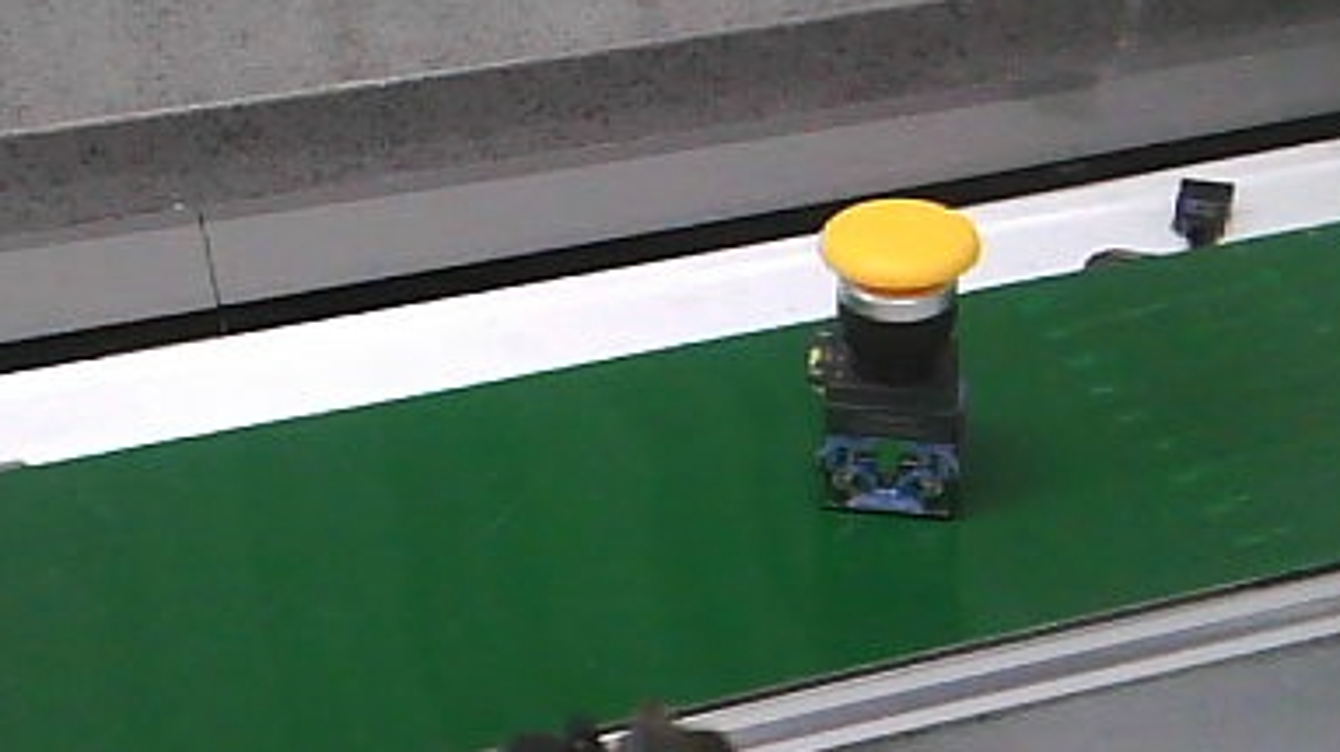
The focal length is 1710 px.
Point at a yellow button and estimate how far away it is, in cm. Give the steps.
Pixel: (893, 246)
Edge pixels: (823, 248), (981, 248)
Apparent span = 981 - 823 = 158 px
True span ≈ 3.7 cm
Distance from the camera = focal length × true span / apparent span = 1710 × 3.7 / 158 = 40.0 cm
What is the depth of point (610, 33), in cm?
64.9
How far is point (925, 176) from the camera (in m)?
0.718
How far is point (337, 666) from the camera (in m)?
0.407
